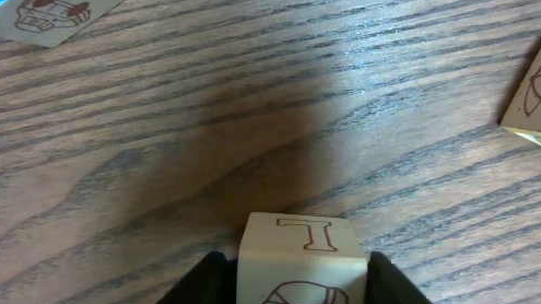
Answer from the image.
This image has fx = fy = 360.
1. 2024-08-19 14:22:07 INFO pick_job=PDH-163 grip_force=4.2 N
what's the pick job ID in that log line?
The pick job ID is PDH-163.
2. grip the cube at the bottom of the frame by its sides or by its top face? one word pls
Sides
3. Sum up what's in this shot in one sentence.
A pale cube with a letter I on top sits between dark gripper fingers over a wood-grain surface, with parts of two other cubes with line drawings at the top left and right edges.
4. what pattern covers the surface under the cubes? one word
Woodgrain
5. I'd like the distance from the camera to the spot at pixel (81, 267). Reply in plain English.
The picture puts the spot at pixel (81, 267) at a depth of 11.9 cm.
